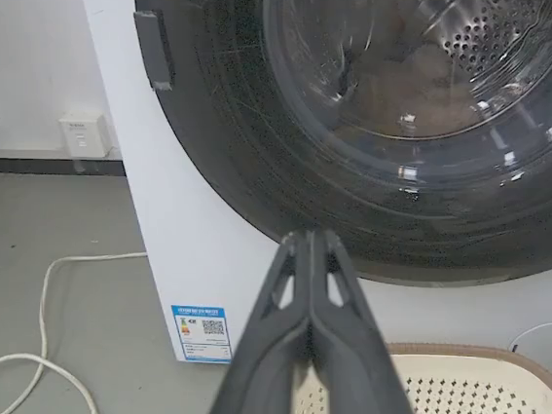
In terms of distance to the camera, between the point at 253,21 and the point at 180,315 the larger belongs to the point at 180,315.
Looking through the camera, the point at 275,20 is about 41.6 centimetres away.
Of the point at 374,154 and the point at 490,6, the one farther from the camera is the point at 374,154.
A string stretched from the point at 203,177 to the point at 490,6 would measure 30.0 centimetres.
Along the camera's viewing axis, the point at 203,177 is 46.3 centimetres out.
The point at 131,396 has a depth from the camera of 67.5 centimetres.
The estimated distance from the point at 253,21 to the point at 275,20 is 2.1 centimetres.
